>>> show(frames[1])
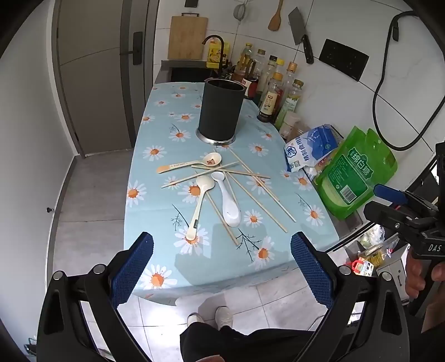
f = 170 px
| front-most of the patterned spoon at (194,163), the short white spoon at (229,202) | The short white spoon. |
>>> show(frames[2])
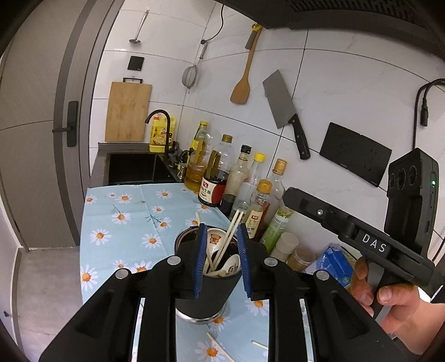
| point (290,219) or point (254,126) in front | Point (290,219). |
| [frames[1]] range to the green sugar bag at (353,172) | 13 inches. |
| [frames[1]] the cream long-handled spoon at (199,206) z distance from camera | 13 inches. |
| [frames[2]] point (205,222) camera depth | 21 inches. |
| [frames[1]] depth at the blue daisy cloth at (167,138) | 18 inches. |
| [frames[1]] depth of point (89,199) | 46 inches. |
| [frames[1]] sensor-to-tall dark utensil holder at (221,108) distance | 15 inches. |
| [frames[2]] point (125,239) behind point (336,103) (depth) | 2 inches. |
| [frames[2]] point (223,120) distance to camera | 27 inches. |
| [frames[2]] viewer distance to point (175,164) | 34 inches. |
